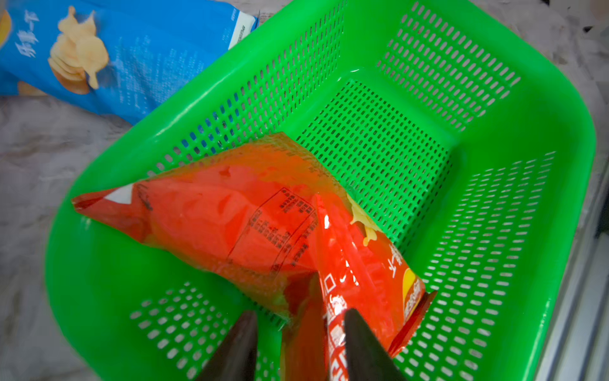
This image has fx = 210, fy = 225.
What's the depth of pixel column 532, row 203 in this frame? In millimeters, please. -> That's 183 millimeters.
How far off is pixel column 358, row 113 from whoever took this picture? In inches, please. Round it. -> I'd say 10 inches.
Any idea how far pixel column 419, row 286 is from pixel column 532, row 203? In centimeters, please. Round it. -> approx 12 centimeters
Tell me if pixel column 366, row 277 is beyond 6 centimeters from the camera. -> yes
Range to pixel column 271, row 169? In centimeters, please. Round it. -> 13 centimeters or so.
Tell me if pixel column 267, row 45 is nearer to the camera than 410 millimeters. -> yes
